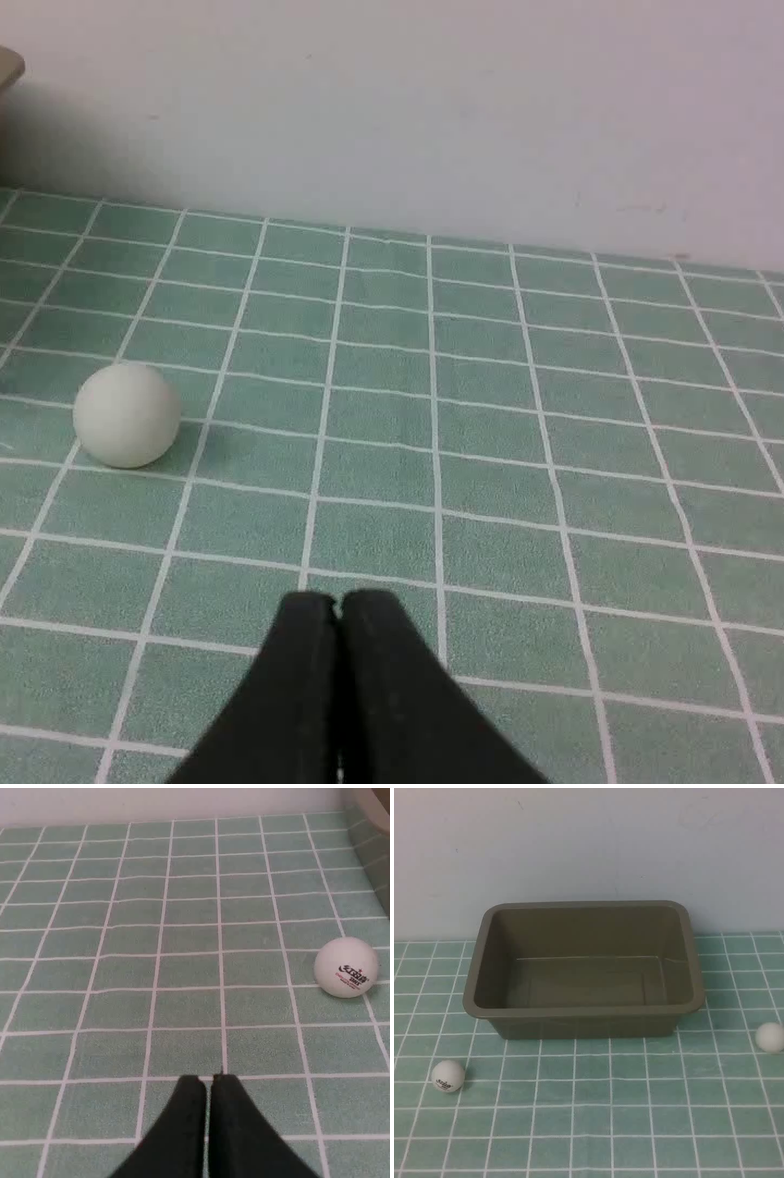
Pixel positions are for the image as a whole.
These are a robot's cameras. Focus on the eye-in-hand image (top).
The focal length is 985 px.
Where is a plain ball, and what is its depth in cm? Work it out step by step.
Pixel: (127, 415)
Edges: (72, 414), (181, 414)
Span in pixels = 181 − 72 = 109 px
Actual span ≈ 4.1 cm
Depth = focal length × actual span / span in pixels = 985 × 4.1 / 109 = 37.1 cm
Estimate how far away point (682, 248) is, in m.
0.601
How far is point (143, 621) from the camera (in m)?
0.322
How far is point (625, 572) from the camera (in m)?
0.370
